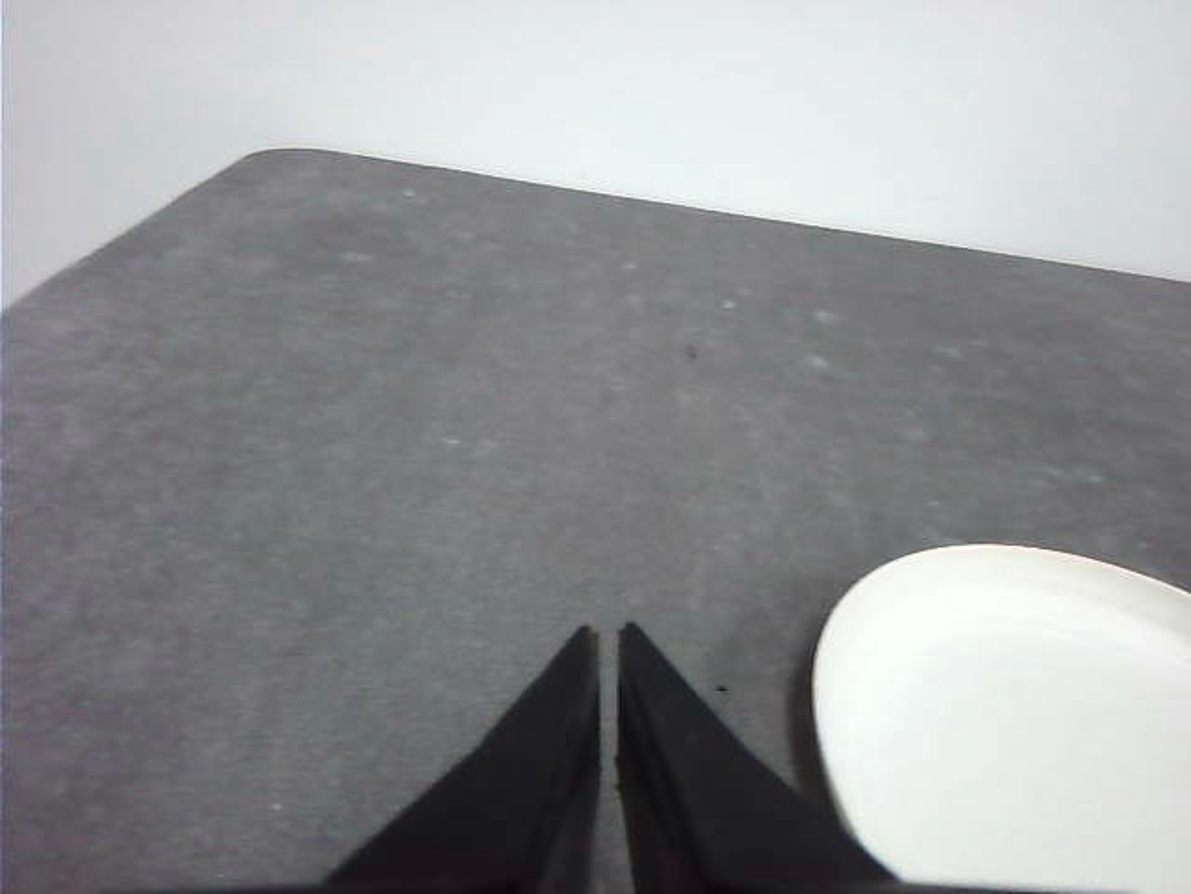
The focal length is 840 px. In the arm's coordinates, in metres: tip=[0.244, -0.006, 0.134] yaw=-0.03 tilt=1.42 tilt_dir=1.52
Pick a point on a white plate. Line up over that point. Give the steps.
White plate: pixel (1013, 716)
Spot straight below the gripper: below the image
Offset right in the image ≈ 0.150 m
Offset up in the image ≈ 0.111 m
Image right, in the arm's axes = (cos(yaw), sin(yaw)) = (cos(-0.03), sin(-0.03)) = (1.000, -0.030)
Image up, in the arm's axes = (-sin(yaw), cos(yaw)) = (0.030, 1.000)
Move = offset right × image right + offset up × image up = 0.150 × (1.000, -0.030) + 0.111 × (0.030, 1.000) = (0.153, 0.106) m
Target = tip + move = (0.244, -0.006) + (0.153, 0.106) = (0.397, 0.100) m
Distance to move = √(0.153² + 0.106²) = 0.186 m
Already lined up (within 0.02 m)? 0.186 ≥ 0.02, so no
